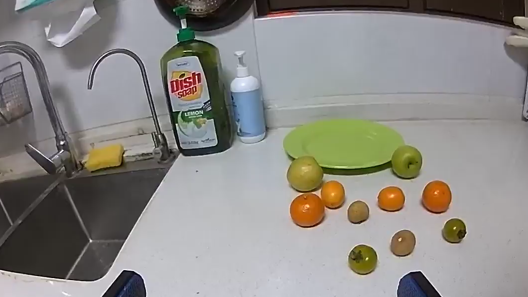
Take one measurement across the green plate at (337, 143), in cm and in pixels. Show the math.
True size ≈ 21.8 cm
Edge pixels: (283, 144), (403, 144)
Size in the image = 403 - 283 = 120 px
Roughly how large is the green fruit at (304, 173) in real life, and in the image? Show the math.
True size ≈ 5.1 cm
Edge pixels: (294, 159), (315, 189)
Size in the image = sqrt((315 - 294)^2 + (189 - 159)^2) = 37 px
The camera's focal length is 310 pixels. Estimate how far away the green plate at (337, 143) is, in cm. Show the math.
Depth = focal length * true size / size in the image = 310 * 21.8 / 120 = 56.3 cm
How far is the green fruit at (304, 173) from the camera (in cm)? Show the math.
Depth = focal length * true size / size in the image = 310 * 5.1 / 37 = 42.7 cm
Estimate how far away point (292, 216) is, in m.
0.37
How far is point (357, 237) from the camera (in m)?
0.35
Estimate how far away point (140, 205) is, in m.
0.66
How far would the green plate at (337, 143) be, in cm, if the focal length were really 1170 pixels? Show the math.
Depth = focal length * true size / size in the image = 1170 * 21.8 / 120 = 212.6 cm
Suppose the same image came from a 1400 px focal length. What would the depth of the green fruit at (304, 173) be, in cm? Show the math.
Depth = focal length * true size / size in the image = 1400 * 5.1 / 37 = 193.0 cm
